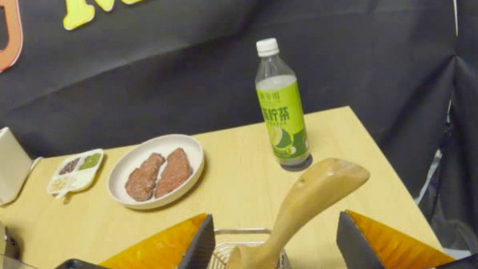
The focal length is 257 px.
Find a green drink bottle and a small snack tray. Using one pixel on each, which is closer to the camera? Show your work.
Green drink bottle: at (280, 107), depth ~ 35.4 cm
Small snack tray: at (76, 172), depth ~ 46.7 cm
Compare the depths: 35.4 < 46.7
Closer: green drink bottle
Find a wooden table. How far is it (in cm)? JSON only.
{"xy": [246, 176], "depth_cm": 40.2}
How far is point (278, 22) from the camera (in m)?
0.578
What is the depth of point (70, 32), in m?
0.518
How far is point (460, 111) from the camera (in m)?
0.639
